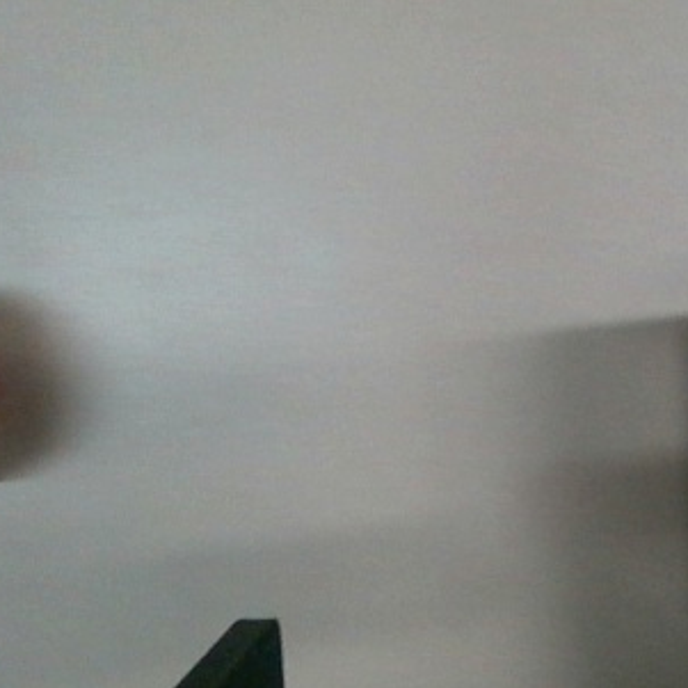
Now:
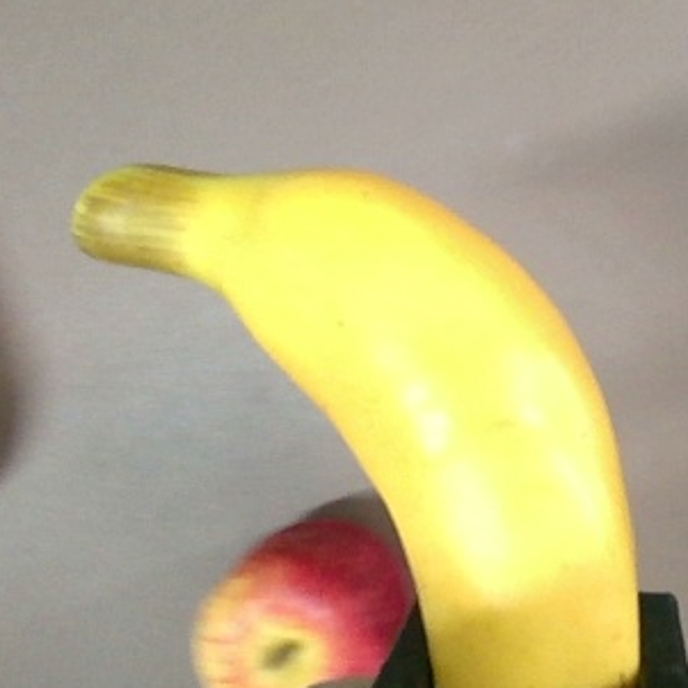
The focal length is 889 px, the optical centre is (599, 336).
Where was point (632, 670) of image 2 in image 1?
moved
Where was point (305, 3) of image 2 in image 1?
out of view
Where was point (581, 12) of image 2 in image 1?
out of view
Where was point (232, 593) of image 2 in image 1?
out of view
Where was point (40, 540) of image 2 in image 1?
out of view
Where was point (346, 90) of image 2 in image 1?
out of view
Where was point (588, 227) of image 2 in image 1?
[306, 70]
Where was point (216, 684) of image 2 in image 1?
out of view
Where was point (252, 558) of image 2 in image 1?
out of view
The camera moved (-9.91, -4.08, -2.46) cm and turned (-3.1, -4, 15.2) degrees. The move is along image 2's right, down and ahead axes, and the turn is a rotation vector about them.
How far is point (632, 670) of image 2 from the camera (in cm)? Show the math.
Same point in image 1: it moved, so can't triangulate
Depth by eye ≈ 13.0 cm
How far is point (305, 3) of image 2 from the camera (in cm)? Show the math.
Same point in image 1: out of view, so can't triangulate
Depth by eye ≈ 32.6 cm
